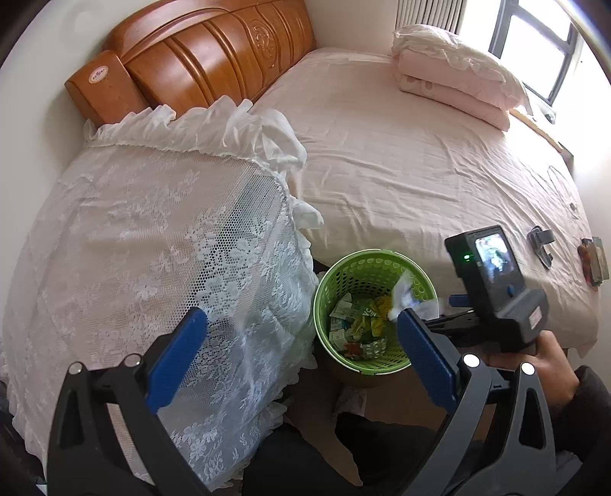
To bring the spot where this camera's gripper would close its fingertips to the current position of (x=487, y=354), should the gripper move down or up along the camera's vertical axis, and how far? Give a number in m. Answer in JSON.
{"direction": "down", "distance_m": 0.055}

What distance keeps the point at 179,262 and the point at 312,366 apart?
58.8 cm

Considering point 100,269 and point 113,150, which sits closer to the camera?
point 100,269

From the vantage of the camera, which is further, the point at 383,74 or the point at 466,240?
the point at 383,74

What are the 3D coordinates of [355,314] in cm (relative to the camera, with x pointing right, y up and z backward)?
(14.5, -17.6, -60.3)

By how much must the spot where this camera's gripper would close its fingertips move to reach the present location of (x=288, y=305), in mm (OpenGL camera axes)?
(-19, -48, -203)

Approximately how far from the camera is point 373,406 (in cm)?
76.9

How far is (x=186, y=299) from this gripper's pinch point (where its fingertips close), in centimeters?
11.1

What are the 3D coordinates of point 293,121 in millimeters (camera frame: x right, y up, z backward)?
(-29, 445, -742)

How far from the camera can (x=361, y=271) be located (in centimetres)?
56.2

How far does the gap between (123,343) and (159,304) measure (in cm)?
5.9

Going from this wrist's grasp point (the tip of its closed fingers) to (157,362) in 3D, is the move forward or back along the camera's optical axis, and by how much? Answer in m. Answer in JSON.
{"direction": "back", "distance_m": 0.062}

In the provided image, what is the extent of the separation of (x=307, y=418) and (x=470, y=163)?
1.166 meters

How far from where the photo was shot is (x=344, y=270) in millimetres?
523

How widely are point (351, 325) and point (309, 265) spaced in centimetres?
28.2

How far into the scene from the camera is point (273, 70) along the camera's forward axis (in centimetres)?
85.8

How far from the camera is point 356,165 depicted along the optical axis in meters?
0.637

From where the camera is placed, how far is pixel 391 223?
1.778ft

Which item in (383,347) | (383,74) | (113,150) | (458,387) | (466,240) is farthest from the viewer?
(383,74)

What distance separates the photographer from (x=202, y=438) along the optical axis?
0.664 ft

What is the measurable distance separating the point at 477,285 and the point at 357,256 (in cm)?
34.5

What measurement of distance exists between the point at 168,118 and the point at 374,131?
661 millimetres

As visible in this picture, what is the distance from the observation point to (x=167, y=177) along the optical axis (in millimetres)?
243

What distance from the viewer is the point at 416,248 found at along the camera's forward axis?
51.3 centimetres

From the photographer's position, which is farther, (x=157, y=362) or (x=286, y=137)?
(x=286, y=137)

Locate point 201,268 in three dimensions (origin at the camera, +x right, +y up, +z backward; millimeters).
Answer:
(-88, -18, -193)

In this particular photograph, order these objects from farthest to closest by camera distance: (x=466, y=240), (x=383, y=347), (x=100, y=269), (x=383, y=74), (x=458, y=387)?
(x=383, y=74) > (x=383, y=347) > (x=100, y=269) > (x=466, y=240) > (x=458, y=387)
